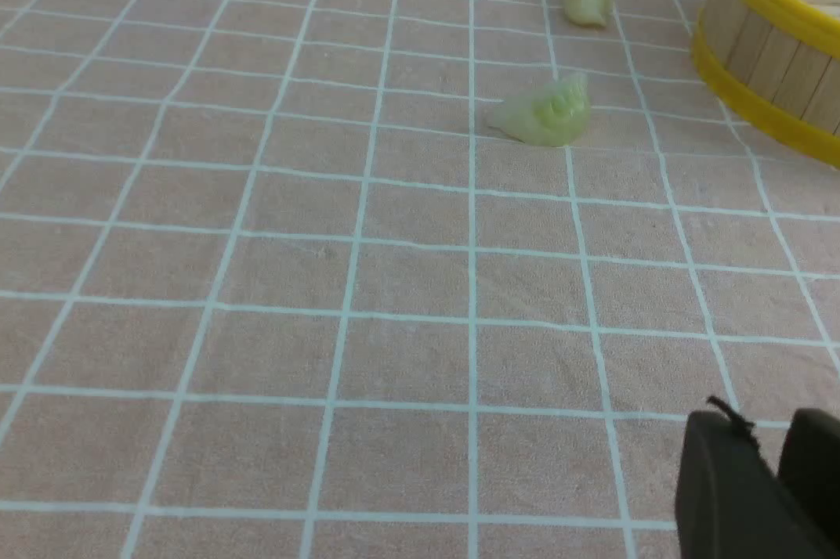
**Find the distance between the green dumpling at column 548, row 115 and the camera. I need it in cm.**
35.9 cm.

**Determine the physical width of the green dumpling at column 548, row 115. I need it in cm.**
4.6 cm.

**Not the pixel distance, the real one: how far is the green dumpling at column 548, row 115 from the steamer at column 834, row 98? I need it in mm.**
146 mm.

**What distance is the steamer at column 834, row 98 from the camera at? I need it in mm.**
361 mm.

